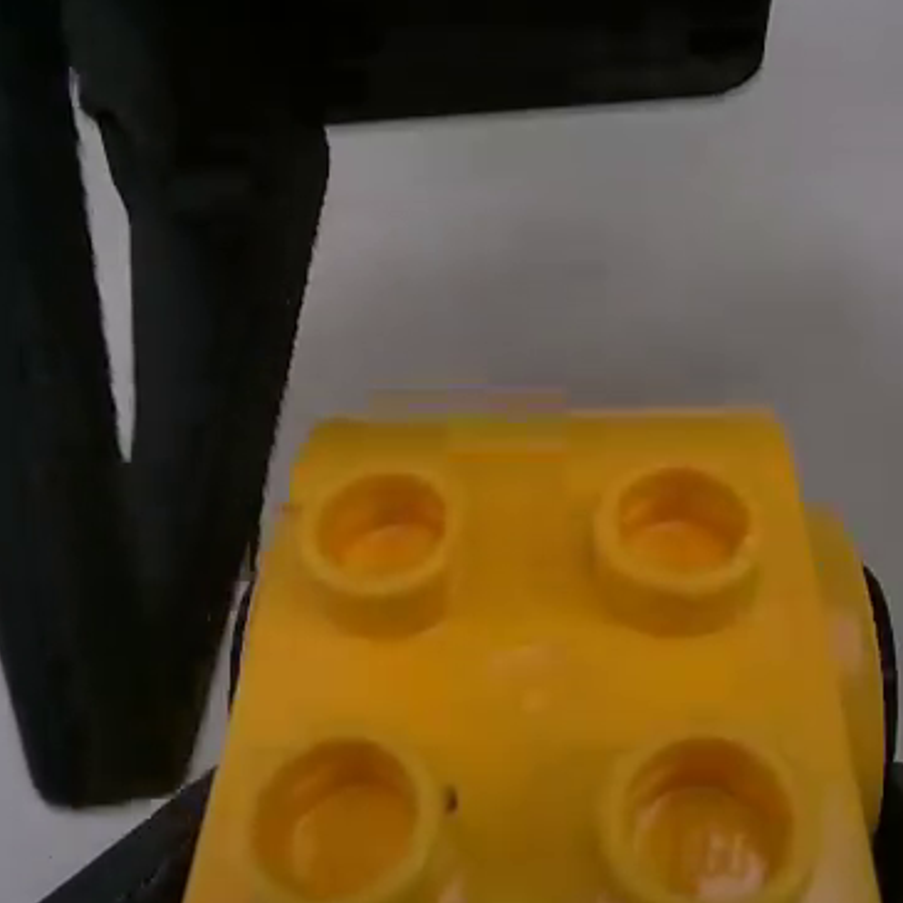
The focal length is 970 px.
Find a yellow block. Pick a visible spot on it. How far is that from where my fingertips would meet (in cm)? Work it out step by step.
Where the fingertips would meet: at (553, 822), depth: about 9.5 cm
Yellow block: at (545, 802), depth: about 4.9 cm
Ahead = object depth - fingertip depth = 4.9 - 9.5 = -4.6 cm
Right of the fingertips: about -0.1 cm
Down from the fingertips: about -1.8 cm
Distance = sqrt(ahead^2 + right^2 + down^2) = sqrt((-4.6)^2 + (-0.1)^2 + (-1.8)^2) = 4.9 cm
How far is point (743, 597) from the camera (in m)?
0.055
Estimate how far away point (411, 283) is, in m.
0.165
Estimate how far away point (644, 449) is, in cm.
6.4
